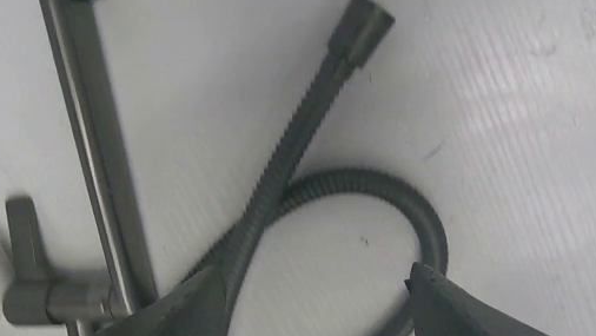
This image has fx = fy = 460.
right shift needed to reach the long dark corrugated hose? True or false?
true
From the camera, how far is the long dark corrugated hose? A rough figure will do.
~19 centimeters
